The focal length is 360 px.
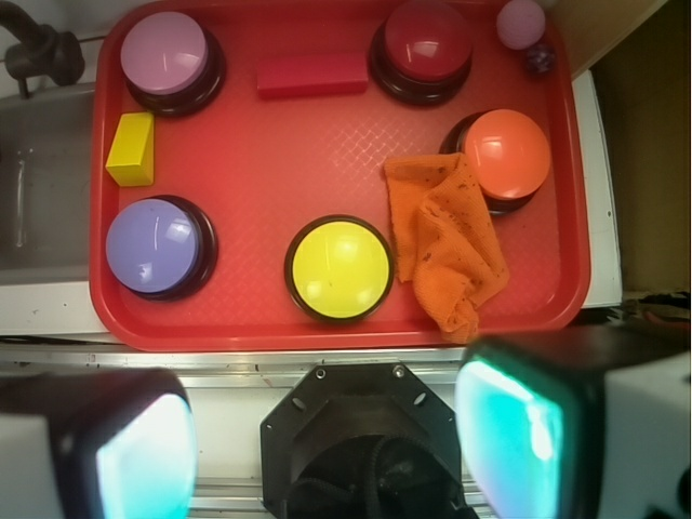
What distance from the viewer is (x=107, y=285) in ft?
0.938

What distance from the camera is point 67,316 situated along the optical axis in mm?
304

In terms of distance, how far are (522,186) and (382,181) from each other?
0.110 metres

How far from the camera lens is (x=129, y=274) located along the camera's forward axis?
0.263m

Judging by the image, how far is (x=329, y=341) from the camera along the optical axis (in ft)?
0.920

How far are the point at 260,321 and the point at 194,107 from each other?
0.616 ft

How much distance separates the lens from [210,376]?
0.939 feet

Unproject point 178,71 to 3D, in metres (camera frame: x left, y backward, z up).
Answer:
(0.120, -0.276, 0.154)

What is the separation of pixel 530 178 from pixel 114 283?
13.65 inches

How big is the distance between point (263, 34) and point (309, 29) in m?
0.041

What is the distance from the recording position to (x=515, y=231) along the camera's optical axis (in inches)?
11.86

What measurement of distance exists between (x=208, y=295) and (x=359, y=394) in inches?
5.66

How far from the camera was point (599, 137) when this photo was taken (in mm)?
313

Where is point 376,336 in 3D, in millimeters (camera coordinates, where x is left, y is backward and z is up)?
(-38, -280, -57)

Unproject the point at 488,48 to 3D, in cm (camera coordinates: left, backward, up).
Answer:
(-14.4, -30.7, 19.5)

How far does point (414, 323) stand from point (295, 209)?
0.445 feet

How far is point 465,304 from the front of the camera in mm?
269

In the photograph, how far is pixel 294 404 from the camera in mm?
273
